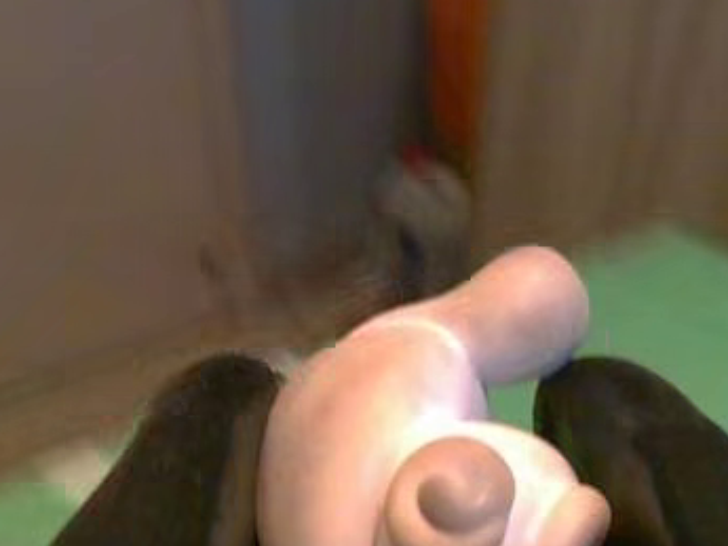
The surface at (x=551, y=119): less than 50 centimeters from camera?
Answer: No
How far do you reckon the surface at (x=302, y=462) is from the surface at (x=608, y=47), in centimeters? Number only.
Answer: 88.3
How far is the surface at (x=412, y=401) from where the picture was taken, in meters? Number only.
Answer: 0.080
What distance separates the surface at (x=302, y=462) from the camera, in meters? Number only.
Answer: 0.077
